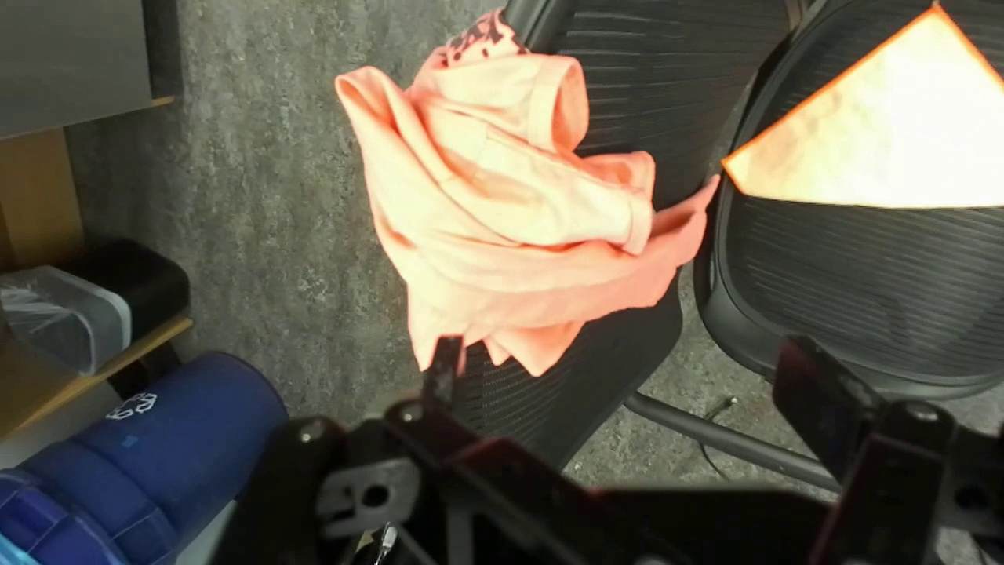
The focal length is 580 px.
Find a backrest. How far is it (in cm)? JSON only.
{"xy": [671, 56], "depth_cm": 37.6}
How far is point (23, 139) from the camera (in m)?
1.63
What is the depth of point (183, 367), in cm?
195.8
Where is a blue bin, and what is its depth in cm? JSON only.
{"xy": [154, 468], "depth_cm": 162.2}
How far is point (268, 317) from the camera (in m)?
1.89
